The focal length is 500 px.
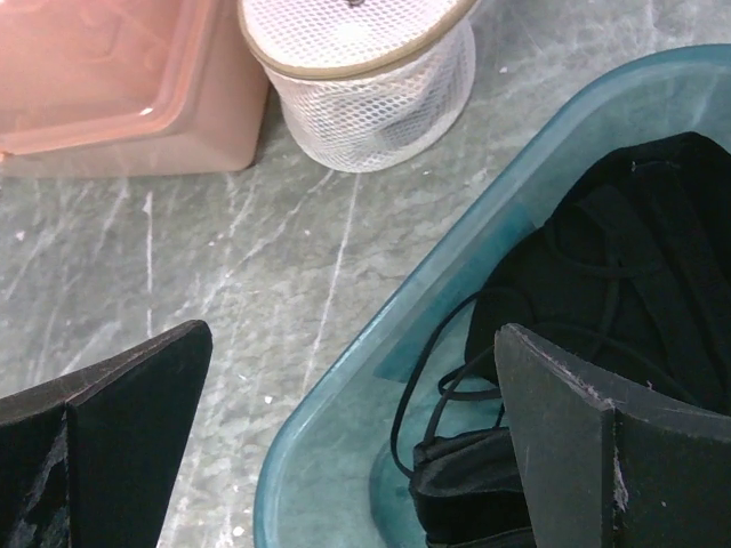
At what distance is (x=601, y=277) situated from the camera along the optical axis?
0.243m

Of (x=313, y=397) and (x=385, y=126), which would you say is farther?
(x=385, y=126)

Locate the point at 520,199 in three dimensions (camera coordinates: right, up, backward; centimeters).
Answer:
(8.1, 3.9, -25.8)

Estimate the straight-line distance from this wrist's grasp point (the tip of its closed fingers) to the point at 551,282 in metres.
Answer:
0.147

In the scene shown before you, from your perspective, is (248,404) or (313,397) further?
(248,404)

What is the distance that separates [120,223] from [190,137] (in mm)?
171

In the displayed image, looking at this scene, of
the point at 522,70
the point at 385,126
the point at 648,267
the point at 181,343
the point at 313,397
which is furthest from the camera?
the point at 522,70

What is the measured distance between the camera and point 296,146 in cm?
41.9

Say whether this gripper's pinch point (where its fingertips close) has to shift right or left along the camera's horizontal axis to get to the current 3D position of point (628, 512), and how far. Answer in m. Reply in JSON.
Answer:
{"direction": "right", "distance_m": 0.044}

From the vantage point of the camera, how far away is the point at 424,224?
35.8 cm

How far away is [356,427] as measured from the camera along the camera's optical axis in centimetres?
30.6

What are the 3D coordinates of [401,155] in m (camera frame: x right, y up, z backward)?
(0.026, 0.086, -0.361)

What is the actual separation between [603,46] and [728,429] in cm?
34.6

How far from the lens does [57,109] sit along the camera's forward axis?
32.8 centimetres

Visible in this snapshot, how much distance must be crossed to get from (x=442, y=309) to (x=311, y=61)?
15.9 centimetres

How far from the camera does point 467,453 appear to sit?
0.237 meters

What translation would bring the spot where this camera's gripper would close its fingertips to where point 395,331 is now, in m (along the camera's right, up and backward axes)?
(0.020, -0.013, -0.115)

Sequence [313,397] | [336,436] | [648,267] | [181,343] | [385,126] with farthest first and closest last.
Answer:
[385,126]
[336,436]
[313,397]
[648,267]
[181,343]

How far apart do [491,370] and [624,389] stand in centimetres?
21.5

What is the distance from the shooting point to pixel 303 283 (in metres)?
0.385

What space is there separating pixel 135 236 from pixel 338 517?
0.310m

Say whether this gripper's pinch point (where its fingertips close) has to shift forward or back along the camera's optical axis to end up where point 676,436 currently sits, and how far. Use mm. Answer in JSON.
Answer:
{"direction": "back", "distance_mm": 87}

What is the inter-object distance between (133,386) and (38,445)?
2.9 cm

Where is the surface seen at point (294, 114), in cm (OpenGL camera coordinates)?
(-5.0, 11.1, -34.6)

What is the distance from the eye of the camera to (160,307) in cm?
43.3

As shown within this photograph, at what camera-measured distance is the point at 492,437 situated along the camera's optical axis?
23.6cm

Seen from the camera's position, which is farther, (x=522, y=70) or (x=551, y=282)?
(x=522, y=70)
